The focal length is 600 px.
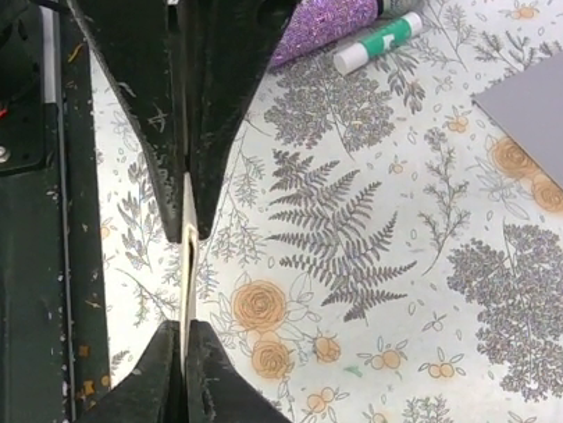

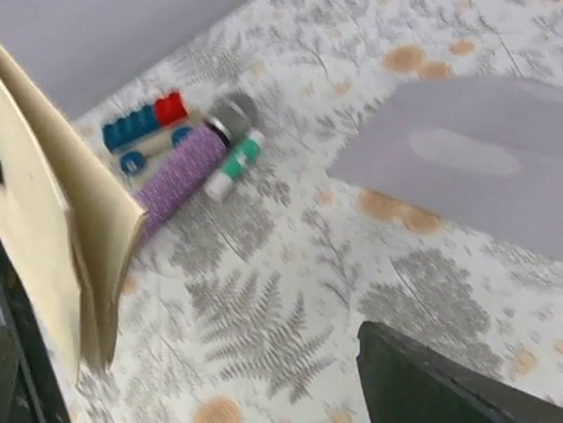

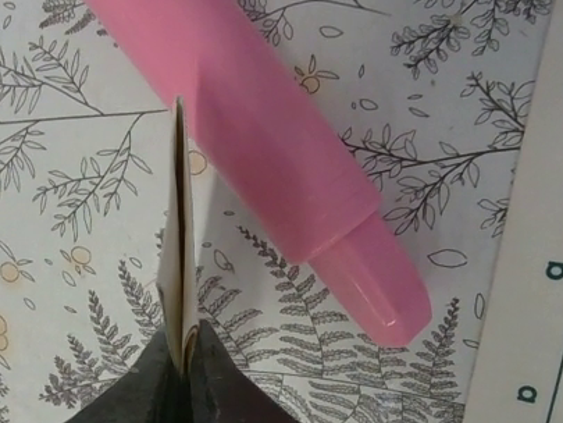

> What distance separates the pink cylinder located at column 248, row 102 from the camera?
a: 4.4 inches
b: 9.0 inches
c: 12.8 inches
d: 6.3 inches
d
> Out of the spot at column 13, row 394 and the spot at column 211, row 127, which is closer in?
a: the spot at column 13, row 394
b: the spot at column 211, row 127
b
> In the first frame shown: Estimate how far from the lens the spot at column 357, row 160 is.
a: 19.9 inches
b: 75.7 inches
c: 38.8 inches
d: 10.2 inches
a
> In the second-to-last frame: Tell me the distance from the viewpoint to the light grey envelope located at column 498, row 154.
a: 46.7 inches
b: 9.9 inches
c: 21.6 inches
c
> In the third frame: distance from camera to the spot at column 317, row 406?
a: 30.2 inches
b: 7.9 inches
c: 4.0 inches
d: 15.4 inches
b
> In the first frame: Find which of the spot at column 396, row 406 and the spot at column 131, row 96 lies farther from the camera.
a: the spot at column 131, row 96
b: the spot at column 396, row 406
b
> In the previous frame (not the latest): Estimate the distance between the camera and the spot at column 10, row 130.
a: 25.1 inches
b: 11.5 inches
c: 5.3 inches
c
